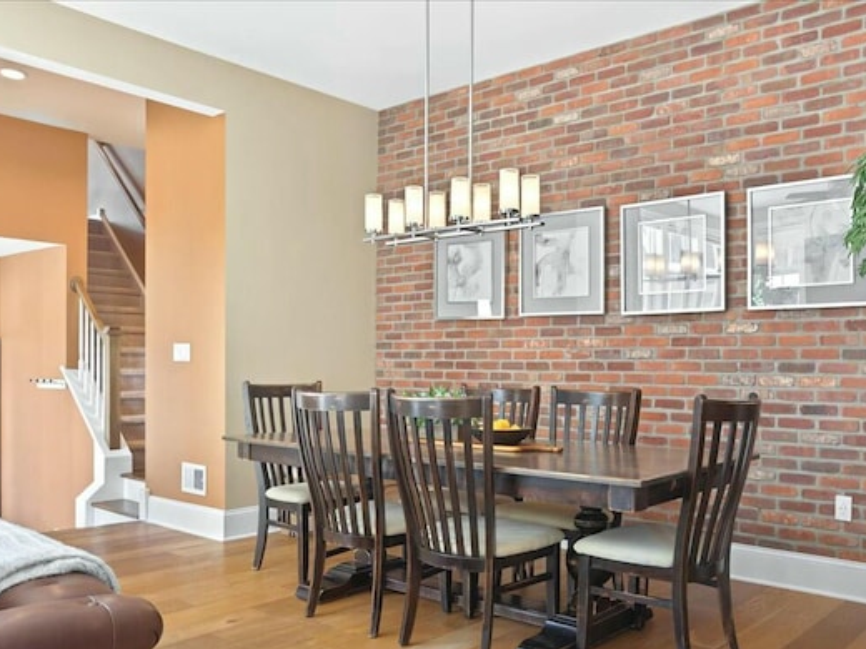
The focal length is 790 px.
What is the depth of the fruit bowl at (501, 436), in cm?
339.2
